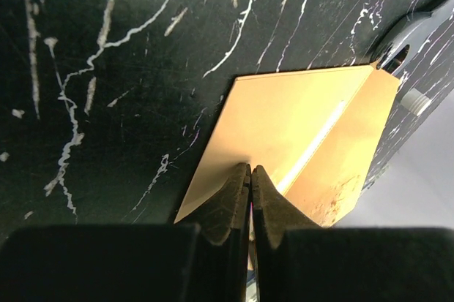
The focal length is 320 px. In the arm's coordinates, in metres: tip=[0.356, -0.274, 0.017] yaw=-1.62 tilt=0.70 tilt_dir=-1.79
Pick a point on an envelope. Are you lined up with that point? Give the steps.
Envelope: pixel (294, 119)
Going straight down, the gripper lands at: (245, 163)
Gap right in the picture ≈ 0.028 m
Gap up in the picture ≈ 0.011 m
Picture right, in the arm's axes = (cos(yaw), sin(yaw)) = (cos(-1.62), sin(-1.62)) = (-0.049, -0.999)
Picture up, in the arm's axes = (-sin(yaw), cos(yaw)) = (0.999, -0.049)
Move = gap right * picture right + gap up * picture up = 0.028 * (-0.049, -0.999) + 0.011 * (0.999, -0.049) = (0.010, -0.029) m
Target = tip + move = (0.356, -0.274) + (0.010, -0.029) = (0.366, -0.303) m
Distance to move = sqrt(0.010^2 + (-0.029)^2) = 0.031 m
Lined up (within 0.02 m)? 0.031 >= 0.02, so no
